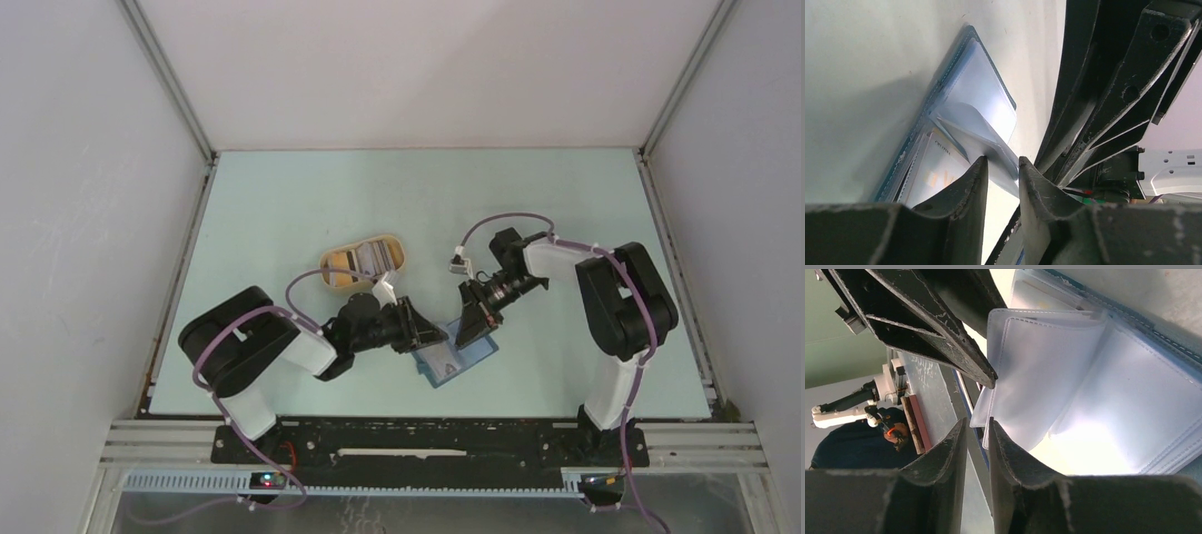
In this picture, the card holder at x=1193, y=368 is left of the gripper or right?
right
